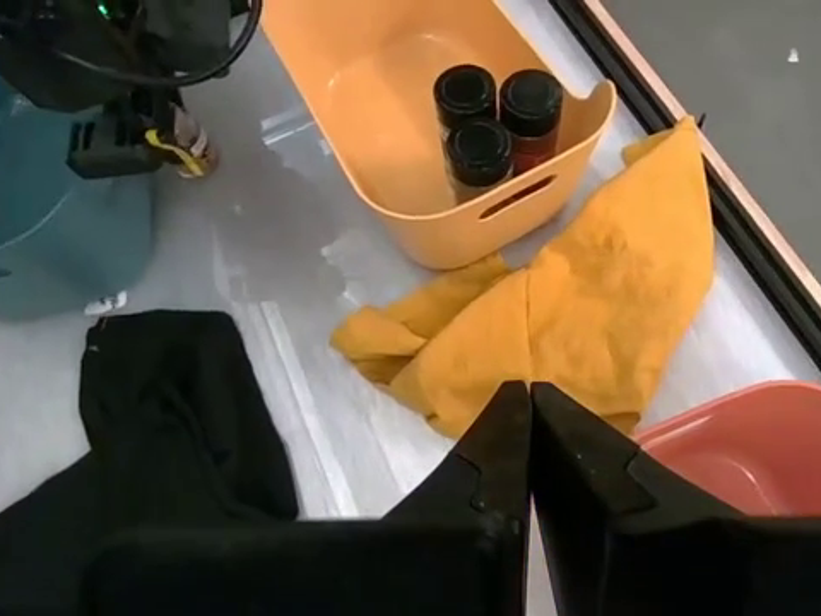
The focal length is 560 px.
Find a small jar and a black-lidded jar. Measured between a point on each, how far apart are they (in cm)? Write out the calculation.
Small jar: pixel (529, 88), depth ≈ 38.2 cm
Black-lidded jar: pixel (464, 88), depth ≈ 38.4 cm
Offset across the image ≈ 4.5 cm
Depth offset = 38.4 - 38.2 = 0.2 cm
Straight-line distance = √(offset across the image² + depth offset²) = √(4.5² + 0.2²) = 4.5 cm
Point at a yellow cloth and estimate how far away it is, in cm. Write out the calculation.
Position in the image: (575, 322)
Opposite edges: (423, 414), (712, 238)
Span in pixels = √((712 - 423)² + (414 - 238)²) = 338 px
Actual span ≈ 25.6 cm
Depth = focal length · actual span / span in pixels = 560 · 25.6 / 338 = 42.4 cm
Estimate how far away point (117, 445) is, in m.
0.394
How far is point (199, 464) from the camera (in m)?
0.363
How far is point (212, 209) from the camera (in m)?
0.489
